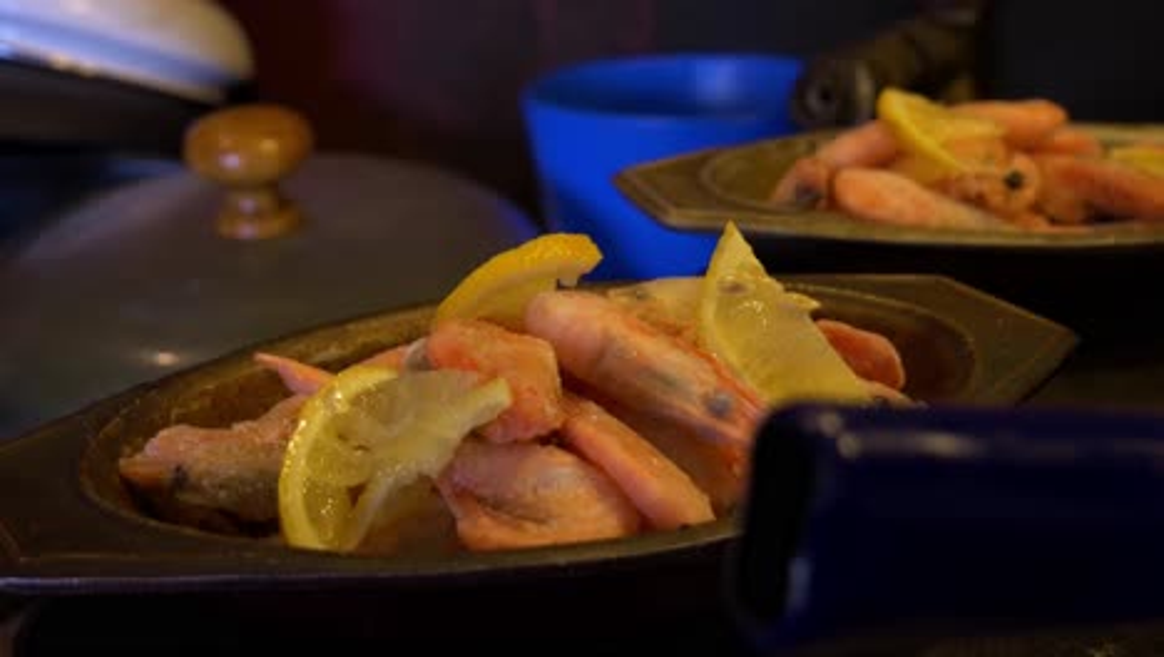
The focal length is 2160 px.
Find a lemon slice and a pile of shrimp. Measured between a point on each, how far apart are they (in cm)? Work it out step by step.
Lemon slice: at (374, 446), depth ≈ 52.7 cm
Pile of shrimp: at (553, 436), depth ≈ 52.9 cm
Difference across the image ≈ 4.4 cm
Depth difference = 52.9 - 52.7 = 0.2 cm
Straight-line distance = √(difference across the image² + depth difference²) = √(4.4² + 0.2²) = 4.4 cm
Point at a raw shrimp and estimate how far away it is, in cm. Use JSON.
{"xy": [642, 367], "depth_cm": 53.5}
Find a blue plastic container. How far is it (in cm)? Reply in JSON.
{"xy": [640, 133], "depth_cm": 92.8}
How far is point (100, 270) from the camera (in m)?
0.850
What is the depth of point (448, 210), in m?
0.917
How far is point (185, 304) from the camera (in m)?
0.814
